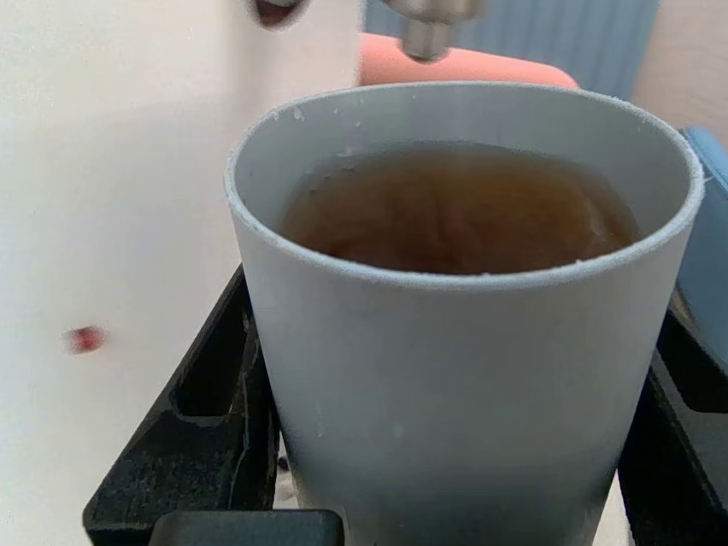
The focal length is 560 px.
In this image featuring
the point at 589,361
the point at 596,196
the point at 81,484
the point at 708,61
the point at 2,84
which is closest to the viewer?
the point at 589,361

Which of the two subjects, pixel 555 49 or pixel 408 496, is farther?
pixel 555 49

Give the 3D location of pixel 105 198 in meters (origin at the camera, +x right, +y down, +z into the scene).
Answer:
(-0.072, -0.021, 0.159)

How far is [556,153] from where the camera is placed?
0.338 feet

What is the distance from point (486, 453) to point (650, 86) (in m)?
1.15

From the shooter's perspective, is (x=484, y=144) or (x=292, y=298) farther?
(x=484, y=144)

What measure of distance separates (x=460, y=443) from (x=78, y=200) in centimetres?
13.2

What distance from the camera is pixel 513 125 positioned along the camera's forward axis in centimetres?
10.6

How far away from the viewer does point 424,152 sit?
4.29 inches

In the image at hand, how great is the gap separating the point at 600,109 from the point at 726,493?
62 mm

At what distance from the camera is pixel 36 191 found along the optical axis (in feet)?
0.49

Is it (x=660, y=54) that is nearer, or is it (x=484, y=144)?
(x=484, y=144)

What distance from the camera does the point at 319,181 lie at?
0.10 m

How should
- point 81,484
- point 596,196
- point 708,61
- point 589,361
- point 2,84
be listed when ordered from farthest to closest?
point 708,61 > point 81,484 > point 2,84 > point 596,196 > point 589,361

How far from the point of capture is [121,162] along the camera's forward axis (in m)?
0.16

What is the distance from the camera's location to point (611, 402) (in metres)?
0.07

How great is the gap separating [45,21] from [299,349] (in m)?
0.11

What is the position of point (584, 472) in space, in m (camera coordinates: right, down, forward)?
(0.030, 0.027, 0.075)

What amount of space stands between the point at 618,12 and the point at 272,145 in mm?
1080

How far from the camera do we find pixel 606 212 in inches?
3.73

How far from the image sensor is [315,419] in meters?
0.07

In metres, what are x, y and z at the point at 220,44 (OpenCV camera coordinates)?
(-0.040, -0.065, 0.159)

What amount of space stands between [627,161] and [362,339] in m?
0.06
